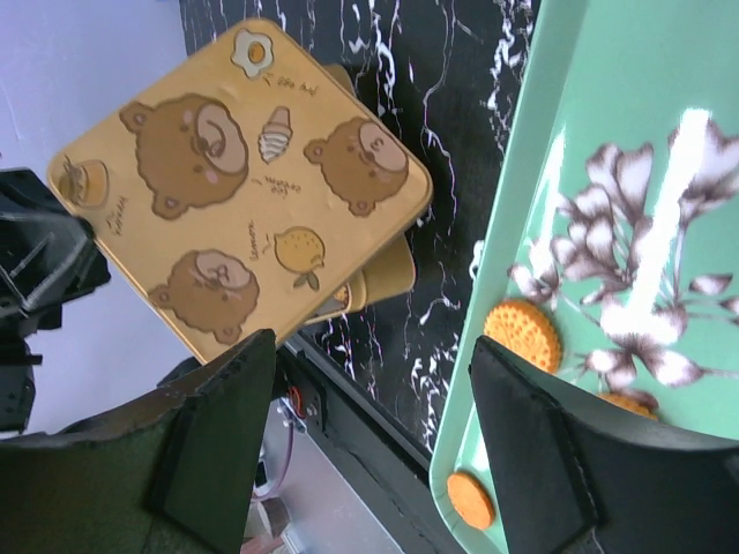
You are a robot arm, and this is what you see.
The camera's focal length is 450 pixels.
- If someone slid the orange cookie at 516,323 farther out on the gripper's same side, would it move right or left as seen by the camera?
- Right
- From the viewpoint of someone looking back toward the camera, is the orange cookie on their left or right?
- Left
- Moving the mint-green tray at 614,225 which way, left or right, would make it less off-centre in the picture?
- Left
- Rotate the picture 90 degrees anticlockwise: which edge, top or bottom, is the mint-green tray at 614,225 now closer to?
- Top
